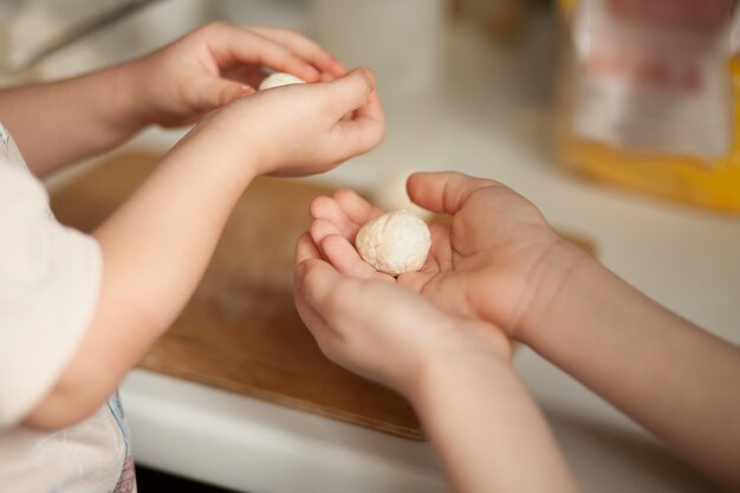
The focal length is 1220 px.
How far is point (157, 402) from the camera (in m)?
0.56
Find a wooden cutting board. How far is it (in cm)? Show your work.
Pixel: (246, 304)
Endpoints: (99, 167), (421, 436)
Apparent size = √((421 - 99)² + (436 - 167)²) = 420 px
Real size ≈ 21.0 cm
Depth = focal length · real size / apparent size = 1220 · 21.0 / 420 = 61.0 cm
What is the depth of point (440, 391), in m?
0.44
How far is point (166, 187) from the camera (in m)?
0.45
